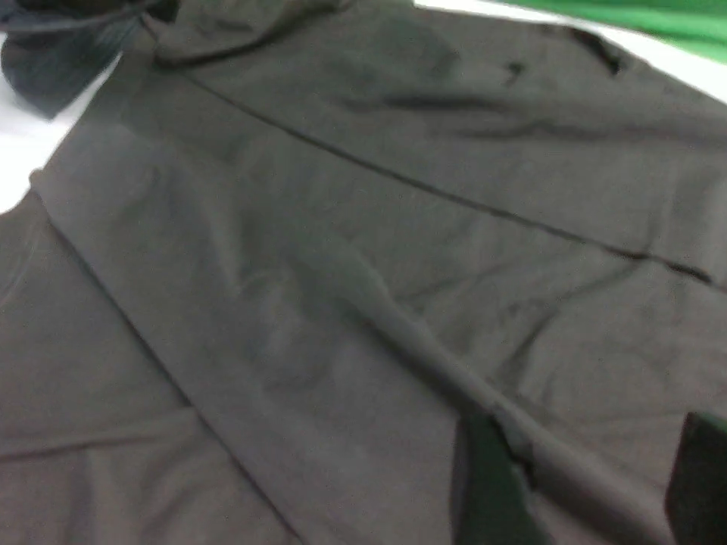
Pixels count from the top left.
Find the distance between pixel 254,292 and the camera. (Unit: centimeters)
43.0 centimeters
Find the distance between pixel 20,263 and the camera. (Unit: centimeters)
46.1 centimeters
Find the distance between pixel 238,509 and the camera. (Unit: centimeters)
36.3 centimeters
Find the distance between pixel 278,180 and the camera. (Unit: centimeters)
48.1 centimeters
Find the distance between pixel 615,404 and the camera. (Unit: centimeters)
38.0 centimeters
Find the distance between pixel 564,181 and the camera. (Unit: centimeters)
45.9 centimeters
